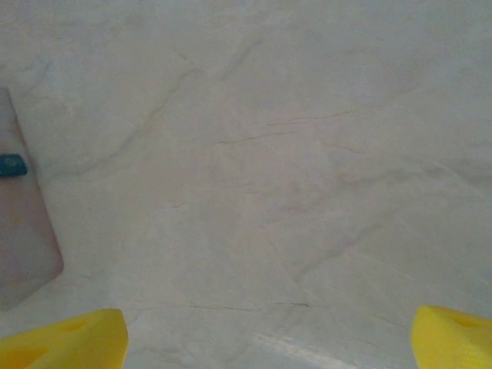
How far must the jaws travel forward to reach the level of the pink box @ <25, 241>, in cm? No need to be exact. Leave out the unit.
21
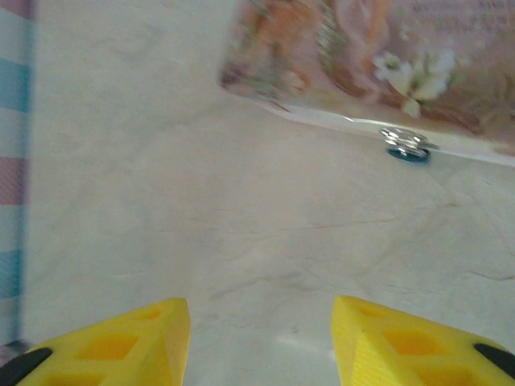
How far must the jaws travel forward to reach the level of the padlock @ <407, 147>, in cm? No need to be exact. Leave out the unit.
11
